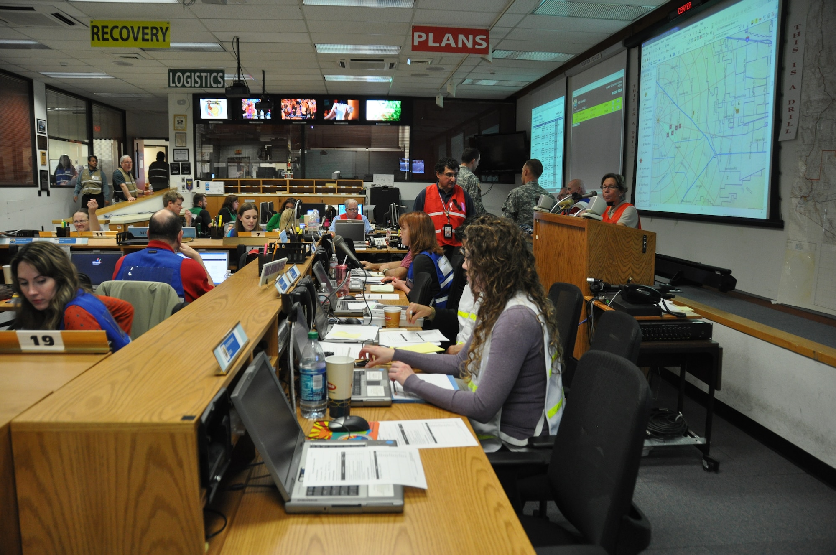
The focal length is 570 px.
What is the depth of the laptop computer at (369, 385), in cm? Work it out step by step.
Opposite edges: (352, 388), (391, 389)
Real size across the line of sight ≈ 13.5 cm
Size in pixels = √((391 − 352)² + (389 − 388)²) = 39 px
Distance = focal length × real size / size in pixels = 570 × 13.5 / 39 = 197.3 cm
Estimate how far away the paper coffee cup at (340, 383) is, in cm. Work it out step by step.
Opposite edges: (340, 355), (343, 416)
Real size across the line of sight ≈ 18.5 cm
Size in pixels = √((343 − 340)² + (416 − 355)²) = 61 px
Distance = focal length × real size / size in pixels = 570 × 18.5 / 61 = 172.9 cm
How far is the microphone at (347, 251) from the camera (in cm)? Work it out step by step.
Opposite edges: (335, 236), (360, 268)
Real size across the line of sight ≈ 27.2 cm
Size in pixels = √((360 − 335)² + (268 − 236)²) = 41 px
Distance = focal length × real size / size in pixels = 570 × 27.2 / 41 = 378.1 cm
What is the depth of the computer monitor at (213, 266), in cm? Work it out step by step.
Opposite edges: (214, 251), (214, 284)
Real size across the line of sight ≈ 27.9 cm
Size in pixels = 284 − 251 = 33 px
Distance = focal length × real size / size in pixels = 570 × 27.9 / 33 = 481.9 cm
